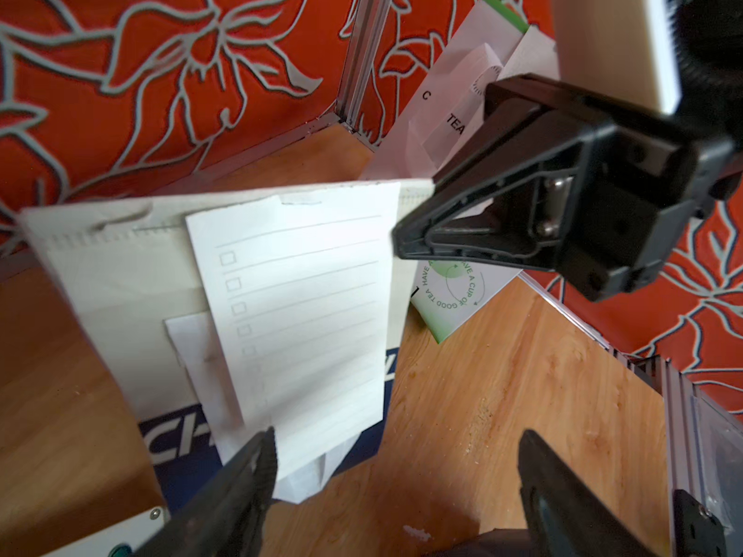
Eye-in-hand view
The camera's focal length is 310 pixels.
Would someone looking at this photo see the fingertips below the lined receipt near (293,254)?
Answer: Yes
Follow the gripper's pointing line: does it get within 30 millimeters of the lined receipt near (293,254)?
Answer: No
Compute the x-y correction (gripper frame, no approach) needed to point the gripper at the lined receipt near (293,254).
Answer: Left 0.039 meters, up 0.039 meters
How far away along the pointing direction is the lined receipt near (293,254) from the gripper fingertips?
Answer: 0.047 meters
